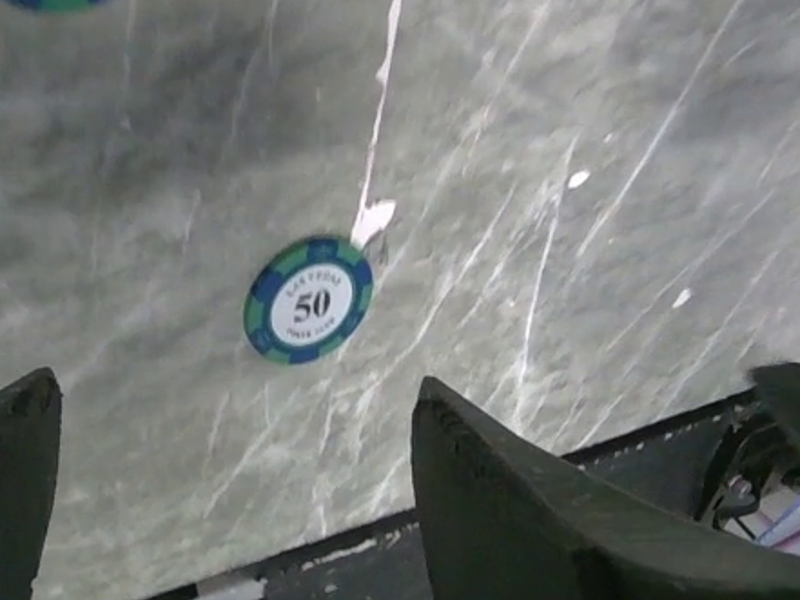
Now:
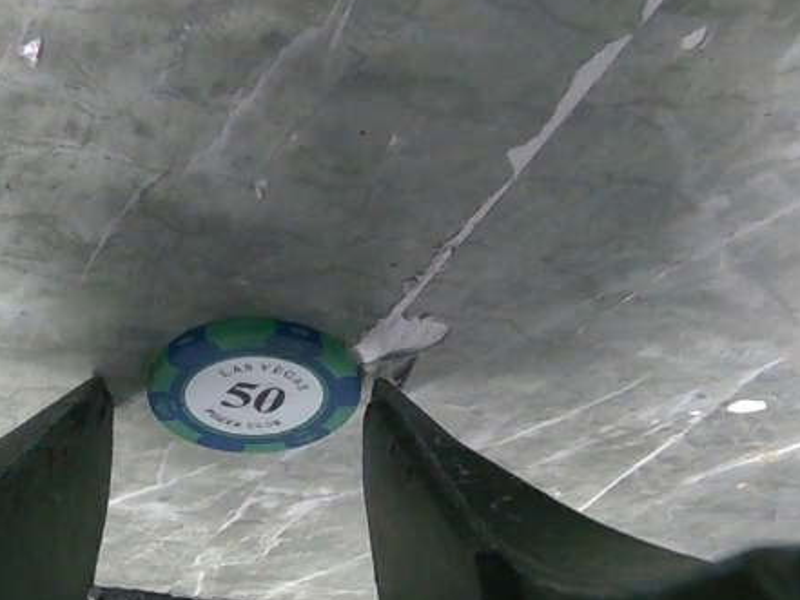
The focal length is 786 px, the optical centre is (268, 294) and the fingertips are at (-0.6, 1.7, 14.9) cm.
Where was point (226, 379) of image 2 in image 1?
[292, 297]
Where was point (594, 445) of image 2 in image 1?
[513, 251]
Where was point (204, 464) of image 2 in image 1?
[292, 391]
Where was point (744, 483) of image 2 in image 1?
[611, 237]
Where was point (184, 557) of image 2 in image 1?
[304, 496]
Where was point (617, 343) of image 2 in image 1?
[487, 169]
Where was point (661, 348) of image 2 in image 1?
[511, 160]
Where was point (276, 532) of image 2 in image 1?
[356, 434]
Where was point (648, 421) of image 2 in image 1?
[533, 217]
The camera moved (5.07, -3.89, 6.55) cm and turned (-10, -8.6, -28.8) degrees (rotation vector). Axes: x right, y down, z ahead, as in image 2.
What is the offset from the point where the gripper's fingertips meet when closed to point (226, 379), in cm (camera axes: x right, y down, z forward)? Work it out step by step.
Same point in image 1: (292, 297)
Lens distortion: small
Corrected for the turn = (292, 297) rotated by (10, 8.6, 28.8) degrees = (438, 204)
Disparity in x = 438 - 226 = 212 px
Pixels from centre = 438 - 268 = 170 px
Depth = (focal length * move right - pixels from centre * move ahead) / disparity = (786 * 5.07 - 170 * 6.55) / 212 = (3985.02 - 1113.5) / 212 = 2871.52 / 212 = 13.5 cm
Right of the camera = (x - centre x) * depth / focal length = (226 - 268) * 13.5 / 786 = -0.7 cm
Down from the camera = (y - centre y) * depth / focal length = (379 - 294) * 13.5 / 786 = 1.5 cm
Offset = (right, down, depth) - fingertips = (-0.7, 1.5, 13.5) - (-0.6, 1.7, 14.9) = (-0.1, -0.2, -1.4) cm
Would the fingertips close on that exact spot? maybe
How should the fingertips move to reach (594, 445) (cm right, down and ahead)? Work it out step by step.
Same point in image 1: (513, 251)
Lens distortion: small
Corrected for the turn = (513, 251) rotated by (10, 8.6, 28.8) degrees = (673, 274)
Disparity in y = 274 - 445 = -171 px
Pixels from centre = 274 - 294 = -20 px
Depth = (focal length * move down - pixels from centre * move ahead) / disparity = (786 * (-3.89) - (-20) * 6.55) / (-171) = (-3057.54 - (-131)) / (-171) = -2926.54 / (-171) = 17.1 cm
Right of the camera = (x - centre x) * depth / focal length = (594 - 268) * 17.1 / 786 = 7.1 cm
Down from the camera = (y - centre y) * depth / focal length = (445 - 294) * 17.1 / 786 = 3.3 cm
Offset = (right, down, depth) - fingertips = (7.1, 3.3, 17.1) - (-0.6, 1.7, 14.9) = (7.7, 1.6, 2.2) cm
Would the fingertips close on that exact spot? no
